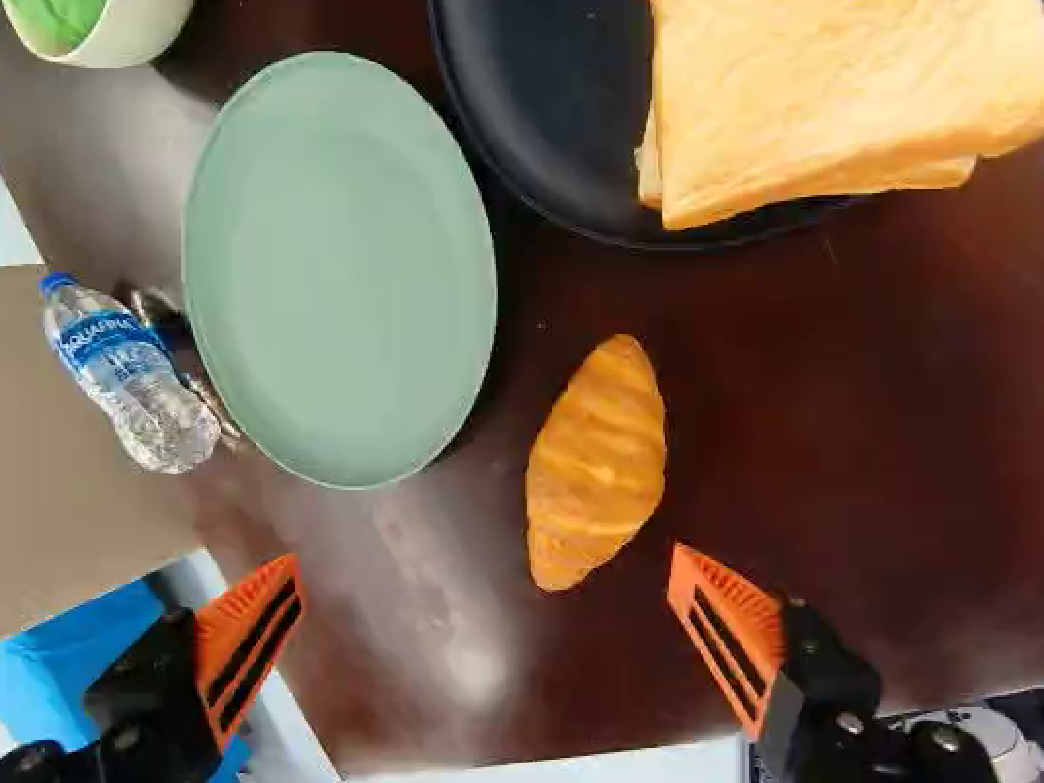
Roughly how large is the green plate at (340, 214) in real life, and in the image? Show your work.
Physical span ≈ 25.4 cm
Edge pixels: (340, 53), (340, 489)
Apparent span = 489 - 53 = 436 px
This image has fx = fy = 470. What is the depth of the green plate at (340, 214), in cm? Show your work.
Distance = focal length × physical span / apparent span = 470 × 25.4 / 436 = 27.4 cm
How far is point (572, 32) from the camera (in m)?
0.208
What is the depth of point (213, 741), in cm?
12.1
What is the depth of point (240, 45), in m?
0.291
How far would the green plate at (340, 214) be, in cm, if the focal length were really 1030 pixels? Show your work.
Distance = focal length × physical span / apparent span = 1030 × 25.4 / 436 = 60.0 cm
